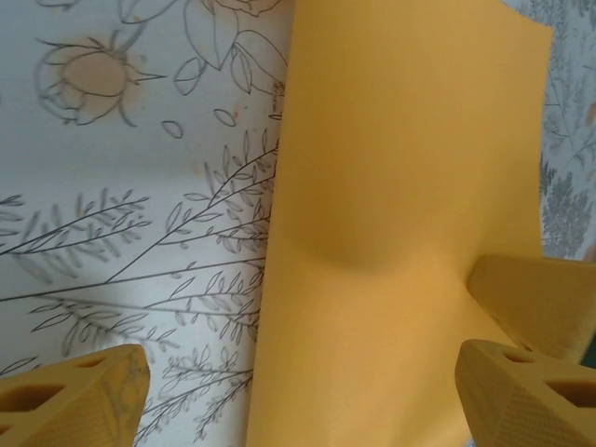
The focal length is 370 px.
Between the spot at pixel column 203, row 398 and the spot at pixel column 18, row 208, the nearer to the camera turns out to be the spot at pixel column 18, row 208.
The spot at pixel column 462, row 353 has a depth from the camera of 91 mm.
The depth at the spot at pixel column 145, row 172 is 96 mm.
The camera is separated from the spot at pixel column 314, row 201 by 117 mm.
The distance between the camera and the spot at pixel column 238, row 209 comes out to 116 mm.
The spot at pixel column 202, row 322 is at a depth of 119 mm.
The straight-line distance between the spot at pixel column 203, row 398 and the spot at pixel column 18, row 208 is 84 mm.
